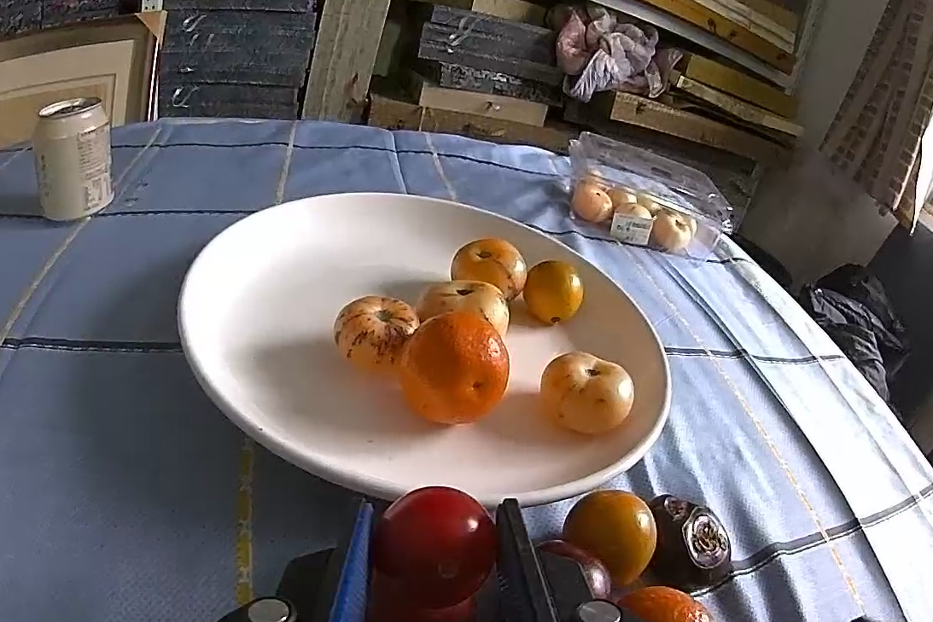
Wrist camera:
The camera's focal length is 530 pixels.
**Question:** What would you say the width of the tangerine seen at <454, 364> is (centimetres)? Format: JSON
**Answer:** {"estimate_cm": 4.6}

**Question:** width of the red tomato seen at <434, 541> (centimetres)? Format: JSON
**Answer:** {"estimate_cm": 2.8}

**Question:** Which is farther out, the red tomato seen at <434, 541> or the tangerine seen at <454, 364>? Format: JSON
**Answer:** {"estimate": "tangerine"}

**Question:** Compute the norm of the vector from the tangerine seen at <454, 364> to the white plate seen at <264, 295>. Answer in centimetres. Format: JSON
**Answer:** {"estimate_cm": 12.8}

